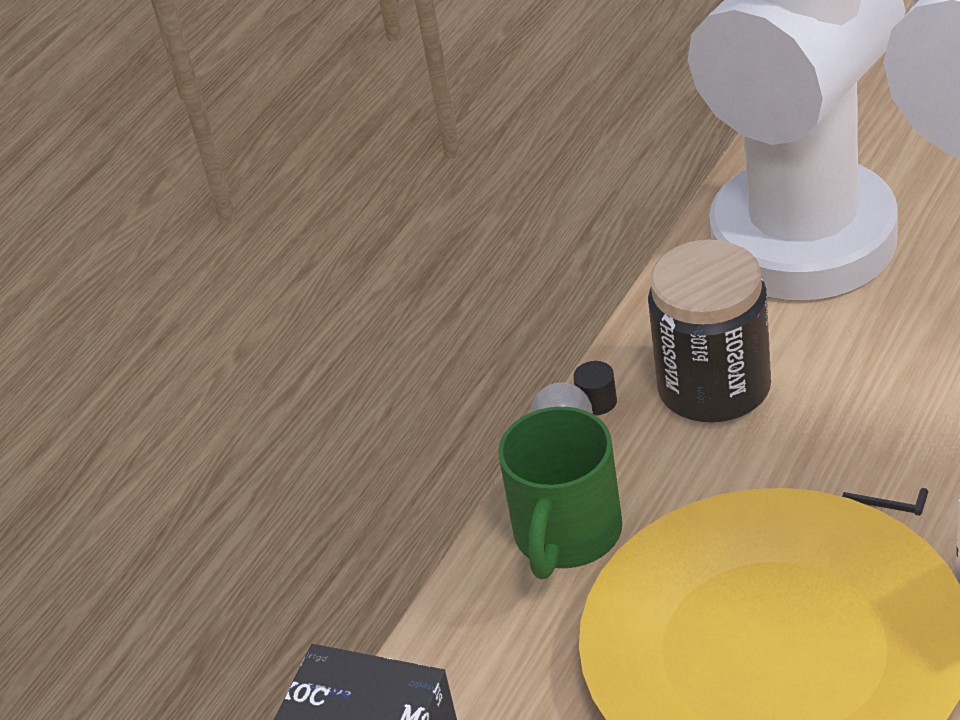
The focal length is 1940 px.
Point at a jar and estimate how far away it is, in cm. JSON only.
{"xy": [710, 331], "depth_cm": 127.5}
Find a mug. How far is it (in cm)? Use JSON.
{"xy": [565, 509], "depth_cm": 122.2}
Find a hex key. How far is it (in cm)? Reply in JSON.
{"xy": [892, 504], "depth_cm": 125.5}
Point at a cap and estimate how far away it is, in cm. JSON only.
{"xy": [597, 385], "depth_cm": 134.3}
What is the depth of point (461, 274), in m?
2.932
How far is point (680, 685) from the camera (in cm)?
117.3
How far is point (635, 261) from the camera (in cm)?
289.8
